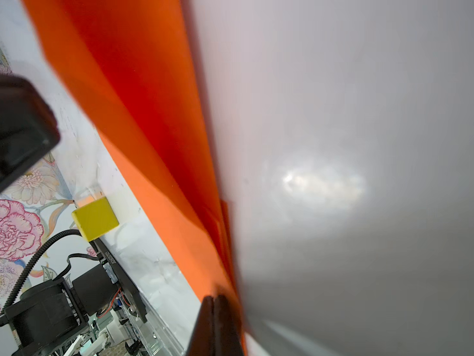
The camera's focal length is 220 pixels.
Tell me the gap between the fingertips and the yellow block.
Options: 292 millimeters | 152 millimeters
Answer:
152 millimeters
